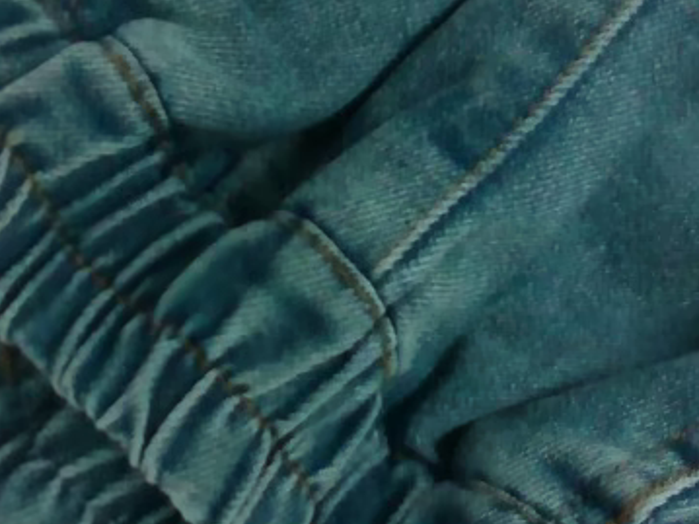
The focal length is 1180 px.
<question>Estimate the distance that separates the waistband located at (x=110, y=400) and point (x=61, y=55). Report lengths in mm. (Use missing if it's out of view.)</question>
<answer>It's about 55 millimeters.</answer>
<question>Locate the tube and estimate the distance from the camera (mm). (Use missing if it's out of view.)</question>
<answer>missing</answer>
